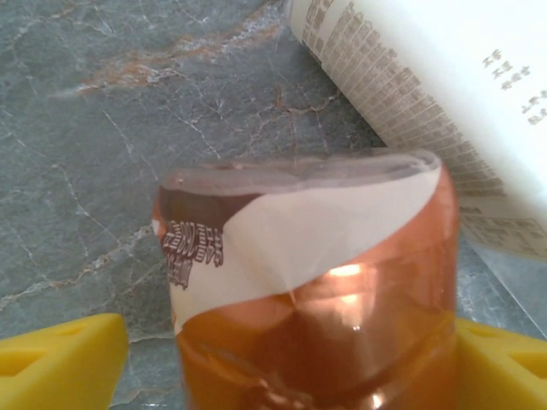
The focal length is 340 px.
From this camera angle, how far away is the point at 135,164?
105mm

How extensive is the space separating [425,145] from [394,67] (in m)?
0.02

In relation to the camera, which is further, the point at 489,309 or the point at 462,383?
the point at 489,309

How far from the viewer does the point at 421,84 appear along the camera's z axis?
2.59 inches

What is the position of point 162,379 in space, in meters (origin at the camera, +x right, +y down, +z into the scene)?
(-0.034, 0.056, 0.107)

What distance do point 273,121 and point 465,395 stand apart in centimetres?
8.7

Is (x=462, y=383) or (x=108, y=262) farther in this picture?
(x=108, y=262)

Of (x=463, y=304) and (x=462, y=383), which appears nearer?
(x=462, y=383)

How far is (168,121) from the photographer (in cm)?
10.5

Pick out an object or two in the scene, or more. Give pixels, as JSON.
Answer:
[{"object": "brown-label bottle", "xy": [307, 256]}]

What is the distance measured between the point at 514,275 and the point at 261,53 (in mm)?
109

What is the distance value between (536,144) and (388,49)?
0.03m

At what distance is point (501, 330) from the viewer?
81 mm

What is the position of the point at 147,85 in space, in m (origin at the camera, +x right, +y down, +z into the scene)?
(-0.038, -0.037, 0.104)

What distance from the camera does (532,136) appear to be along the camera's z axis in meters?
0.06

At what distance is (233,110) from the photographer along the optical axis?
0.10 m

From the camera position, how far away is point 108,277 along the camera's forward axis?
0.11 metres

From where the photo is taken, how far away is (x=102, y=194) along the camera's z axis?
10.5 cm
